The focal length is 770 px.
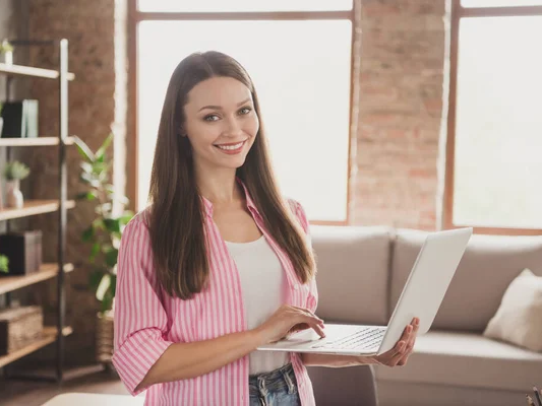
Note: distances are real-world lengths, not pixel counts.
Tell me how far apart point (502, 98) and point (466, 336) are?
162 cm

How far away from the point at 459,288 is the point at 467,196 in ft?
2.92

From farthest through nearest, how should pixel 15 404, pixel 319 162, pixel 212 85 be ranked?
pixel 319 162
pixel 15 404
pixel 212 85

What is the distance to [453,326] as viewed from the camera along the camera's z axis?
168 inches

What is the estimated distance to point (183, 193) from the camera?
1548 mm

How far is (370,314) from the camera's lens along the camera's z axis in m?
4.33

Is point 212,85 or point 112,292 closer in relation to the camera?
point 212,85

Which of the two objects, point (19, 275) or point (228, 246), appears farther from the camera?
point (19, 275)

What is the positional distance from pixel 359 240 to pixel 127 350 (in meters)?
3.15

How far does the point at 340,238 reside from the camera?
448 cm

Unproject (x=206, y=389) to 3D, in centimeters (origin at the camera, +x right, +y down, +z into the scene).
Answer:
(-12, 36, 147)

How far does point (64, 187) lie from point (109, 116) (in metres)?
0.70

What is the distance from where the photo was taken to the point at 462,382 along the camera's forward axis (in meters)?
3.77

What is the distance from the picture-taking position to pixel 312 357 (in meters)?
1.67

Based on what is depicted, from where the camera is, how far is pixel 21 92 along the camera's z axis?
500 cm

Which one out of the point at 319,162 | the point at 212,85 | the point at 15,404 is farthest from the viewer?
the point at 319,162

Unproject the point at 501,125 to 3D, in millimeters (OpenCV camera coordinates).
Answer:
(1457, -491, 4890)

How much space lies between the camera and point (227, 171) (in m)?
1.61

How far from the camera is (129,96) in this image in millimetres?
5242

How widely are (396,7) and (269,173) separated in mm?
3334

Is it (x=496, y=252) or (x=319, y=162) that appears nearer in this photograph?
(x=496, y=252)

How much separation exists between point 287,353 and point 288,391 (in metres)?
0.08

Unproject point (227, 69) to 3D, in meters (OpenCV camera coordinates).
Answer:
(-0.09, -0.27, 1.53)
